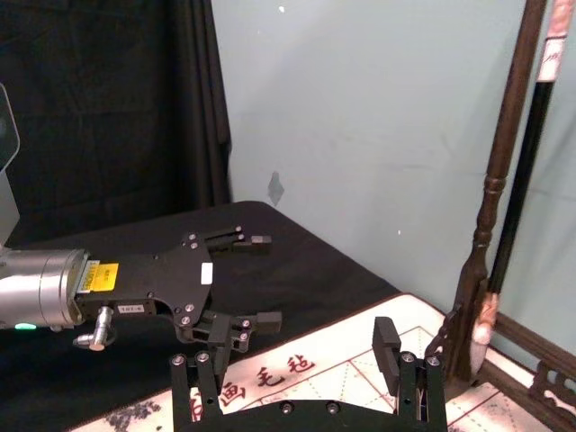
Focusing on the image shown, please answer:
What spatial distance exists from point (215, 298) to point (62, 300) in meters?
0.240

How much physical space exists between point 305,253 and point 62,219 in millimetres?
590

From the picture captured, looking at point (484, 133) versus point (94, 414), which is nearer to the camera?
point (94, 414)

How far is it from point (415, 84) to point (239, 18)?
18.70 inches

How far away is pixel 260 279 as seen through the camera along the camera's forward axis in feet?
1.681

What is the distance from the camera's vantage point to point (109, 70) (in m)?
0.772

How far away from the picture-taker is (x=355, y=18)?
0.459 metres

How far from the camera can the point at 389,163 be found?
46.3cm

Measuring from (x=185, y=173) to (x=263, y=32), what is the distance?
1.365 feet

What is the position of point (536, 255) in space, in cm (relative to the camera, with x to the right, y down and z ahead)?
(23.4, 3.6, 32.8)

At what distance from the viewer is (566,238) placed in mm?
304

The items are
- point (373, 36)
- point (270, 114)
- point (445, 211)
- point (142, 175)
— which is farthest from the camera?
point (142, 175)

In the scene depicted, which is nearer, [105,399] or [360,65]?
[105,399]

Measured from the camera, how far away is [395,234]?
47.8cm

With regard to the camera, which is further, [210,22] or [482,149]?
[210,22]

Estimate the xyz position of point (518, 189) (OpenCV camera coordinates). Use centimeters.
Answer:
(14.1, -1.6, 21.2)

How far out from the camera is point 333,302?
45.6cm

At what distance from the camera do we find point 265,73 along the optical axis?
2.243ft

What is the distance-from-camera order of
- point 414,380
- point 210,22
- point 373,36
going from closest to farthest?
point 414,380
point 373,36
point 210,22

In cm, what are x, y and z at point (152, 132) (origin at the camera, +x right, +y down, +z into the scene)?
(-32.5, -20.3, 86.1)

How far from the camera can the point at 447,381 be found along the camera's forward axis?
30.6cm

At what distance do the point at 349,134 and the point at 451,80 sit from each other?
6.76 inches

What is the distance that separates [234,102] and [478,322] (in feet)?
2.375
